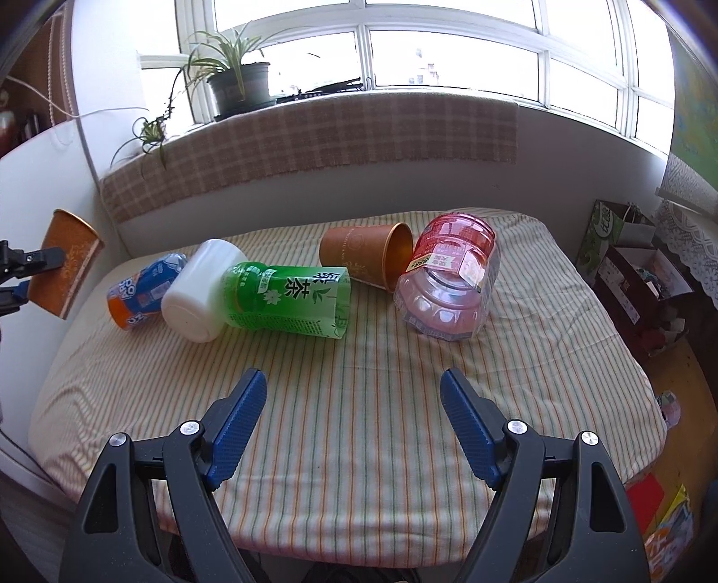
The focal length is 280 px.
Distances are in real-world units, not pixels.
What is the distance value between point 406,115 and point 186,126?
1.03m

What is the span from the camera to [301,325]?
0.733ft

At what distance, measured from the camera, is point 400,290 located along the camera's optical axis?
21.8 centimetres

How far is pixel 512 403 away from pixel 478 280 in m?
0.10

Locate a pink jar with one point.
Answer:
[449, 280]

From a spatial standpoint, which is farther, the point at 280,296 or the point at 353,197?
the point at 353,197

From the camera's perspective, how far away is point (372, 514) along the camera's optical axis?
5.31 inches

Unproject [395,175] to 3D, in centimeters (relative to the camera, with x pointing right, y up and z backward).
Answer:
(7.4, 22.2, -45.7)

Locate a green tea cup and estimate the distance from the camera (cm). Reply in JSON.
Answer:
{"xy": [286, 298], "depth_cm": 21.7}

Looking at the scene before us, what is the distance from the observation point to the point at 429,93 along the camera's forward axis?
0.36 metres

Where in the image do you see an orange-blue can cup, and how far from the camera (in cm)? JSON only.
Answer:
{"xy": [143, 289], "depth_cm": 26.0}

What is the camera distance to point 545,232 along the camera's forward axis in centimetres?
33.6

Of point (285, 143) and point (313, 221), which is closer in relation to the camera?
point (285, 143)

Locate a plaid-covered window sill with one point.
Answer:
[313,139]

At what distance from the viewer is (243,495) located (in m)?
0.15

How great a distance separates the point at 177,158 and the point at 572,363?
0.67 m

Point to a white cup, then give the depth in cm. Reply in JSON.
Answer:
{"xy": [199, 291], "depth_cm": 22.4}

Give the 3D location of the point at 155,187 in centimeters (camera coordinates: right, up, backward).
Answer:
(-41.9, 23.5, -43.7)

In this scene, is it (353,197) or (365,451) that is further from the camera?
(353,197)

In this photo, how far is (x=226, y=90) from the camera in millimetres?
401

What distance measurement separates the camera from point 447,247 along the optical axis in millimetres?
201

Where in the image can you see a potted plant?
(238, 85)

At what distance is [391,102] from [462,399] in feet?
1.50
